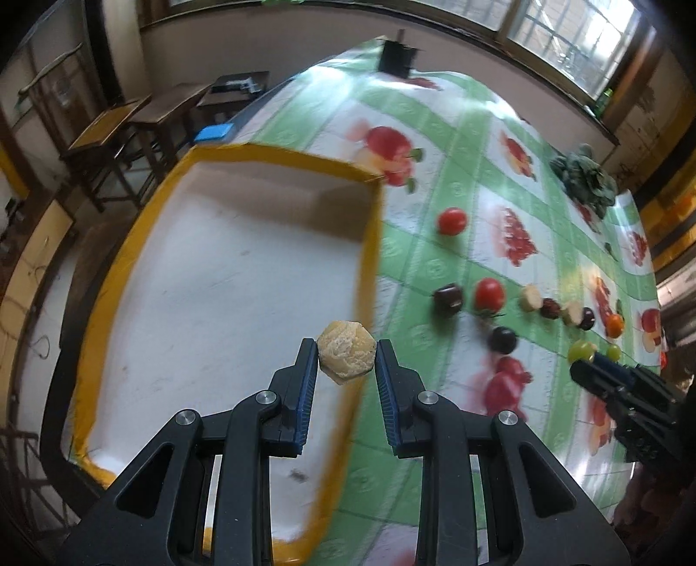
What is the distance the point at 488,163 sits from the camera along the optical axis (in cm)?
32.4

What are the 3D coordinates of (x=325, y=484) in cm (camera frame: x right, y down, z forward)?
(-1.3, 13.6, 14.5)

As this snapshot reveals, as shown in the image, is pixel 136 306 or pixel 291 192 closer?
pixel 136 306

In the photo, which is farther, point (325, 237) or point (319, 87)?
point (319, 87)

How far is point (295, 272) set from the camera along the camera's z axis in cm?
21.2

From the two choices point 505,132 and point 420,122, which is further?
point 505,132

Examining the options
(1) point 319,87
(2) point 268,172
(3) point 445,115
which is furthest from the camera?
(3) point 445,115

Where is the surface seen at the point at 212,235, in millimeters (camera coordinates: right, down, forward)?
(-113, -42, 208)

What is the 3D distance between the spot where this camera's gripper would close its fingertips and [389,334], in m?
0.089

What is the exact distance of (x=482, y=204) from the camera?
0.962 ft

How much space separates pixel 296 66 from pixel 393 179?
1.196 m

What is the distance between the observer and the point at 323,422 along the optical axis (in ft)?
0.564

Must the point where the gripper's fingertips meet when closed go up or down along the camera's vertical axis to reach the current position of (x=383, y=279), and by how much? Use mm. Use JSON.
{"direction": "up", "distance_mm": 39}

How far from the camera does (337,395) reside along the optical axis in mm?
182

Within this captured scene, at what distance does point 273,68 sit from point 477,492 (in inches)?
61.27

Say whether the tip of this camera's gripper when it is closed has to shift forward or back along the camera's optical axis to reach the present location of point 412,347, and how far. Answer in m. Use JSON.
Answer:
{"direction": "forward", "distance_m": 0.078}

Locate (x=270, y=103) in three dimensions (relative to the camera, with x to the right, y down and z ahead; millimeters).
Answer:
(-87, -212, 255)

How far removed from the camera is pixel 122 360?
0.154 metres

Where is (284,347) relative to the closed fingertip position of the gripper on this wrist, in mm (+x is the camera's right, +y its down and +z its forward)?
(-44, 11, 58)

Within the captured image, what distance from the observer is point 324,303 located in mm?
206

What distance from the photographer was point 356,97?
276mm

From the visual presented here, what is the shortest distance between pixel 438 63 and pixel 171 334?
129.6 centimetres

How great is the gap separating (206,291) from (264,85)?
3.764ft

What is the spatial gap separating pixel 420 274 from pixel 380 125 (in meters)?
0.182

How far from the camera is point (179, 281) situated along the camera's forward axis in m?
0.189

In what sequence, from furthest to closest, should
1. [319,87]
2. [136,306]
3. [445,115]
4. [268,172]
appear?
[445,115] > [319,87] > [268,172] > [136,306]

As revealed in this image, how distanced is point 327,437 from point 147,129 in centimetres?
127.4
